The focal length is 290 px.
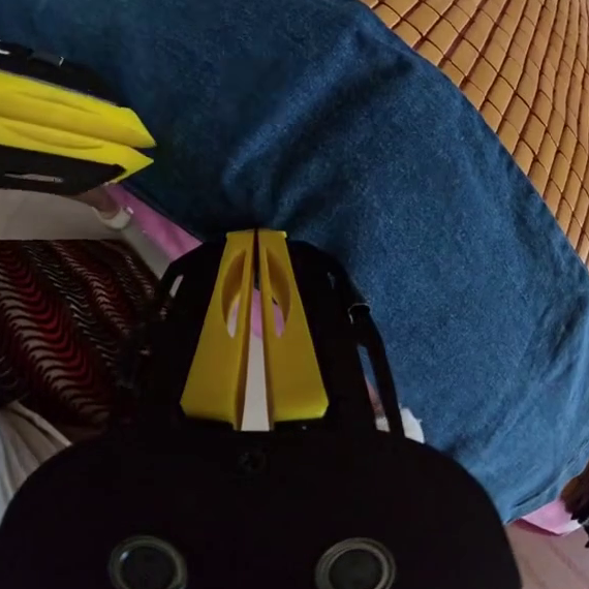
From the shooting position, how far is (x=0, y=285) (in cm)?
25.3

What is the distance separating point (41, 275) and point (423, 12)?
1.972ft

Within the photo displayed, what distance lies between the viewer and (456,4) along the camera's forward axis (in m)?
0.181

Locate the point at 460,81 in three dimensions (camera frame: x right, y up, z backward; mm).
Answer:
(162, 182, -196)

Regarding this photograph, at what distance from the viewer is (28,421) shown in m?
0.191

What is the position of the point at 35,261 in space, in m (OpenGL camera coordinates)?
(-0.406, 0.030, -0.342)

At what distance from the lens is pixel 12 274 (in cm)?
28.3

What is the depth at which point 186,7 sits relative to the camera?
0.134 metres

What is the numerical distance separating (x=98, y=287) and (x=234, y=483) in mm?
540

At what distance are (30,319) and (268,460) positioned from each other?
40.2 centimetres

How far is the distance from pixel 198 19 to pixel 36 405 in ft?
1.327

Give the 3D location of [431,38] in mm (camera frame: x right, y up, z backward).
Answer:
(139, 224, -184)

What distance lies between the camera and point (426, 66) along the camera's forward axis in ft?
0.535

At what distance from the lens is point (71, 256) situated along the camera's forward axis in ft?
1.452

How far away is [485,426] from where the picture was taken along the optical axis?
25.0 centimetres

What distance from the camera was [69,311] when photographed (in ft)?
1.182
